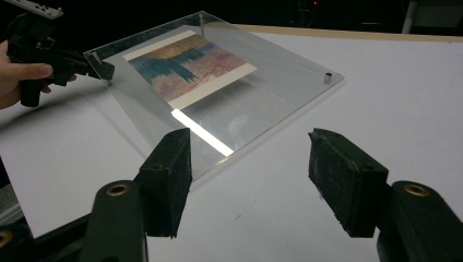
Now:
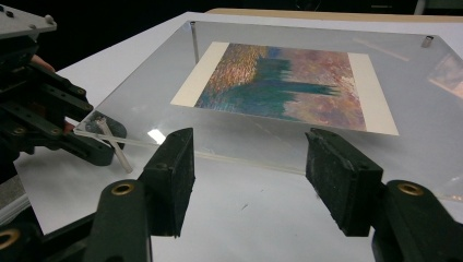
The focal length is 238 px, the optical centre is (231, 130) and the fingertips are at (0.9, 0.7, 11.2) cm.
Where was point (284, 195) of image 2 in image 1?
[277, 206]
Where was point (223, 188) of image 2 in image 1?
[217, 198]
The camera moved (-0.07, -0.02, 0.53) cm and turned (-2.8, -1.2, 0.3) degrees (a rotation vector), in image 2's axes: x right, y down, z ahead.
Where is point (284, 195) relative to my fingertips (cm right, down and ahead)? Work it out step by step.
Same point in image 1: (277, 206)
Lens distortion: small
With the camera's turn undone = (277, 206) rotated by (2.8, 1.2, -0.3) degrees = (282, 193)
Shift in x = 282 - 284 = -2 px, too small to triangulate
Depth ≈ 18.2 cm
Right of the camera = (x - centre x) × depth / focal length = (284 - 231) × 18.2 / 238 = 4.1 cm
Down from the camera = (y - centre y) × depth / focal length = (195 - 130) × 18.2 / 238 = 5.0 cm
From the fingertips = (right, down, depth) - fingertips = (4.1, 5.0, 18.2) - (0.9, 0.7, 11.2) = (3.2, 4.3, 7.0) cm
Between the fingers? no
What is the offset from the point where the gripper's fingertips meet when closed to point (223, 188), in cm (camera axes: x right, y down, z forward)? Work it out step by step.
Same point in image 1: (217, 198)
Lens distortion: small
With the camera's turn undone = (217, 198) rotated by (2.8, 1.2, -0.3) degrees = (222, 186)
Shift in y = 186 - 188 = -2 px, too small to triangulate
Depth ≈ 19.9 cm
Right of the camera = (x - centre x) × depth / focal length = (223 - 231) × 19.9 / 238 = -0.7 cm
Down from the camera = (y - centre y) × depth / focal length = (188 - 130) × 19.9 / 238 = 4.8 cm
From the fingertips = (right, down, depth) - fingertips = (-0.7, 4.8, 19.9) - (0.9, 0.7, 11.2) = (-1.6, 4.1, 8.7) cm
Between the fingers? no
